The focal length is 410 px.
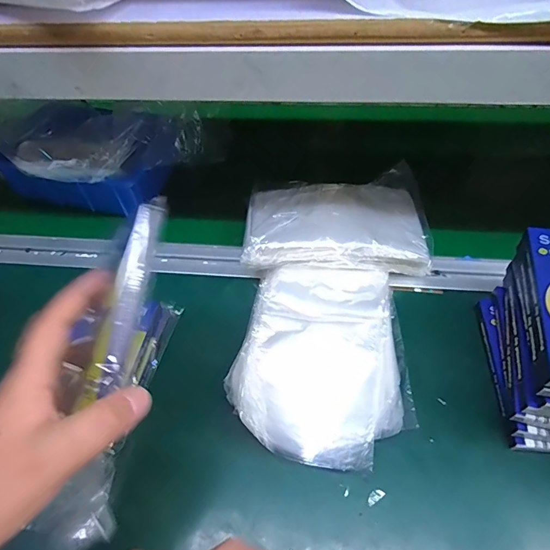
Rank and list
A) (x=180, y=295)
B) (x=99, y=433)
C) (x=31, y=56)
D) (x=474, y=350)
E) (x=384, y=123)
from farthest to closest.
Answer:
(x=384, y=123) → (x=180, y=295) → (x=474, y=350) → (x=31, y=56) → (x=99, y=433)

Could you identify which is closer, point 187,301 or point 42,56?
point 42,56

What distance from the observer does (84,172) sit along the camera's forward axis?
0.436m

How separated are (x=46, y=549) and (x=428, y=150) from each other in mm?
853

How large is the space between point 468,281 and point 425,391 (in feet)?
0.440

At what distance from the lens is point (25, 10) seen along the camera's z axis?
0.287 meters

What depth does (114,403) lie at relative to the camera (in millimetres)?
212

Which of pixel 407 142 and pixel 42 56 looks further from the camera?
pixel 407 142

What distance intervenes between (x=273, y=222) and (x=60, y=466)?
0.286m

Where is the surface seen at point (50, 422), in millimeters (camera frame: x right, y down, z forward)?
(-111, 73, 203)

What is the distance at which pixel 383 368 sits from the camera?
345 mm

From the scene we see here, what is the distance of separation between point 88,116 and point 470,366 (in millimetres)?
454

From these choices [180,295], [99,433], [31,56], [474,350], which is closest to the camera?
[99,433]

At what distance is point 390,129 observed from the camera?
2.778ft

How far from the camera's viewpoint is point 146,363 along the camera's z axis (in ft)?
1.204

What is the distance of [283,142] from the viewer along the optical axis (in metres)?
0.830

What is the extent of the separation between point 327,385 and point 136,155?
0.306 meters

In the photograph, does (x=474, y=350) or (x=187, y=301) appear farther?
(x=187, y=301)

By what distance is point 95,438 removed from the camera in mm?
202

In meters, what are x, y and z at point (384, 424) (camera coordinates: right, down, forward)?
(0.085, 0.116, 0.318)

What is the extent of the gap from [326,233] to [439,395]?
178 millimetres

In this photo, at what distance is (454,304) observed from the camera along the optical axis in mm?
402

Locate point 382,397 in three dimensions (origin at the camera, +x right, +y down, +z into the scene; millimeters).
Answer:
(87, 98, 329)
